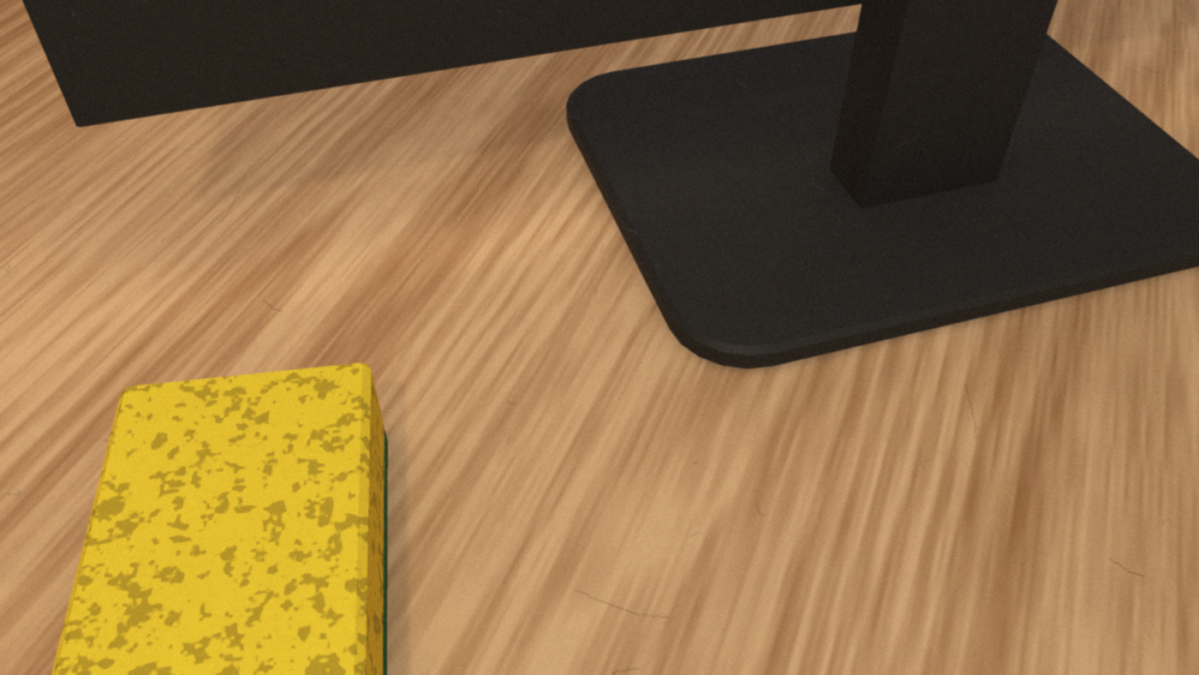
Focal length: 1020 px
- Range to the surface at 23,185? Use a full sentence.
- From the look of it, the surface at 23,185 is 0.390 metres from the camera.
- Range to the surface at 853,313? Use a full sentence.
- From the look of it, the surface at 853,313 is 0.327 metres from the camera.
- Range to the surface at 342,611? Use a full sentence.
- From the look of it, the surface at 342,611 is 0.226 metres from the camera.
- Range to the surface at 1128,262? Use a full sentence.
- From the look of it, the surface at 1128,262 is 0.344 metres from the camera.
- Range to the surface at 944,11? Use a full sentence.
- From the look of it, the surface at 944,11 is 0.314 metres from the camera.
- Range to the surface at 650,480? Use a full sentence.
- From the look of it, the surface at 650,480 is 0.293 metres from the camera.
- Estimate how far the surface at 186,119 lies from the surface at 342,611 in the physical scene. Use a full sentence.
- A straight line from the surface at 342,611 to the surface at 186,119 would be 0.271 metres long.
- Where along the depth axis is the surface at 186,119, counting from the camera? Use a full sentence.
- Looking through the camera, the surface at 186,119 is about 0.421 metres away.
